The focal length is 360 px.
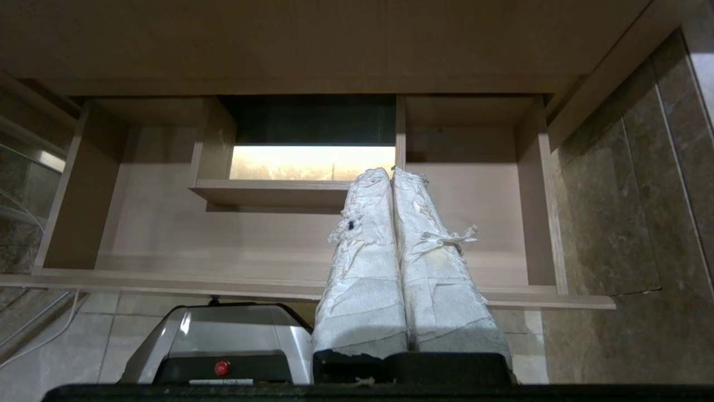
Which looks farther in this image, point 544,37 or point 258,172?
point 258,172

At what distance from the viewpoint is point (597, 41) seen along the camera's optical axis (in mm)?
525

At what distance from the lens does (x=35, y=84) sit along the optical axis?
2.225 feet

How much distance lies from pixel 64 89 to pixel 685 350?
44.29 inches

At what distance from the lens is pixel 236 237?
78.5cm

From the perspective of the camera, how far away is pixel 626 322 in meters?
0.624

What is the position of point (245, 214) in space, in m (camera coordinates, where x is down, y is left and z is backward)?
(0.023, 0.247, -0.799)

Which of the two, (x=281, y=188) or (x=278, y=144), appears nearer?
(x=281, y=188)

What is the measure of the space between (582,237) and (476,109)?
347 mm

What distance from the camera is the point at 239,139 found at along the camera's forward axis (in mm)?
900

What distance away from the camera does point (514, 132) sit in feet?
2.650

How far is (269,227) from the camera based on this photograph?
2.583ft

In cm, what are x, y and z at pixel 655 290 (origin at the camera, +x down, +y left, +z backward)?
(13.4, -46.4, -56.1)

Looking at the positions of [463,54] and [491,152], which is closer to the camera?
[463,54]

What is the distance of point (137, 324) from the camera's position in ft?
3.208

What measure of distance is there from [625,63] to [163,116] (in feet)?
2.963

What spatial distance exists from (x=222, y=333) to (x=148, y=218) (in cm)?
30.9

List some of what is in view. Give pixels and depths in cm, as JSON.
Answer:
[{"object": "drawer", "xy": [168, 240], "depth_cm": 79.2}]
